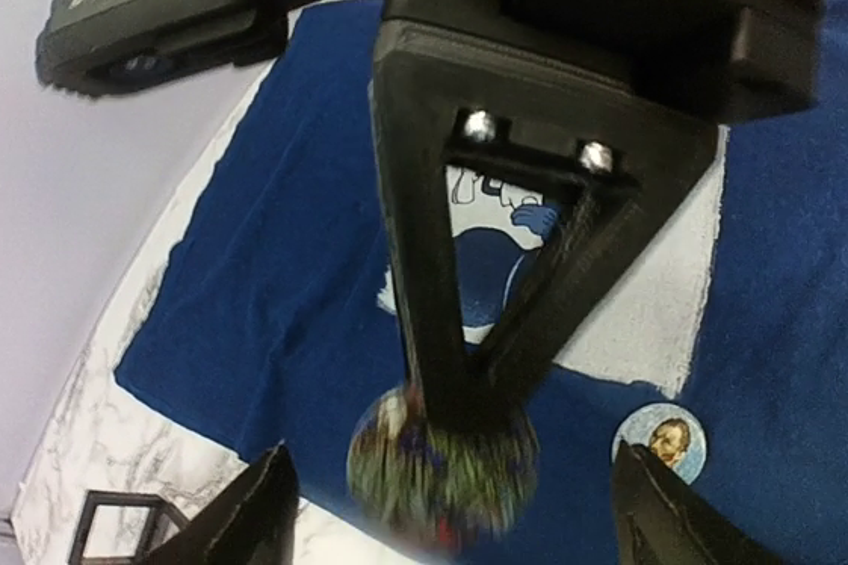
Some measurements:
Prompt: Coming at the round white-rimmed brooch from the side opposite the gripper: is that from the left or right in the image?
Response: right

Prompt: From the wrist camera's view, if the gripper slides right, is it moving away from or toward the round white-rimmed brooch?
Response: toward

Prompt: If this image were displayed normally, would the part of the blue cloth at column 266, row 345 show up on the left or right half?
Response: left

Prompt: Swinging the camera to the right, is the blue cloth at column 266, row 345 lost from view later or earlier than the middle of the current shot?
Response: earlier

